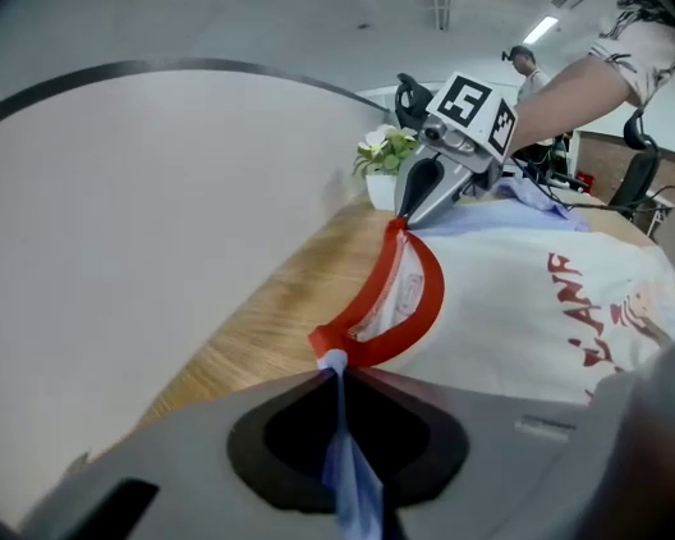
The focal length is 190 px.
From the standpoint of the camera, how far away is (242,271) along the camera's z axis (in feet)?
0.716

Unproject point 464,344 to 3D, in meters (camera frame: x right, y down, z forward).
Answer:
(0.100, 0.058, 0.131)

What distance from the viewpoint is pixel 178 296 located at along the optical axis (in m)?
0.150

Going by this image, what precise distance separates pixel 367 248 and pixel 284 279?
12.5 cm

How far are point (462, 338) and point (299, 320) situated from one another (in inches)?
5.78

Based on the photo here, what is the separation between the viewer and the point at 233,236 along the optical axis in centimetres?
20.2

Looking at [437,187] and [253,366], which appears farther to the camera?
[437,187]

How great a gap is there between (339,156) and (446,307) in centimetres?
39.7

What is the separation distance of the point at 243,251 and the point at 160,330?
0.124 m

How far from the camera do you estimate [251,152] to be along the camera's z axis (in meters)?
0.206

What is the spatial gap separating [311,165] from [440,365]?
0.344 metres

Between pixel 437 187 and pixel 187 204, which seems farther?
pixel 437 187

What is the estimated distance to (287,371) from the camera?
0.141 m

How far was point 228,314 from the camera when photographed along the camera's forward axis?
20.3 centimetres

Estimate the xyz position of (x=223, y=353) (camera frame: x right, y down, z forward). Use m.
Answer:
(-0.113, 0.083, 0.165)

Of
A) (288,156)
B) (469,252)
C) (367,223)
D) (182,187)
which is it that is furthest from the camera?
(367,223)

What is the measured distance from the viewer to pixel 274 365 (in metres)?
0.148

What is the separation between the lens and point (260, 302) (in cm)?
22.1

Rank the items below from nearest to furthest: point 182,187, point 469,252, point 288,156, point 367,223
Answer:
point 182,187
point 469,252
point 288,156
point 367,223

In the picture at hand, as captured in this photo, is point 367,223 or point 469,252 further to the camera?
point 367,223

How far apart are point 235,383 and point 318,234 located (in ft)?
0.894

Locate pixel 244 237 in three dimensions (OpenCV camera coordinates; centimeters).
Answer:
(-11.1, -4.0, 21.7)

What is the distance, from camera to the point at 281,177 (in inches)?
10.24
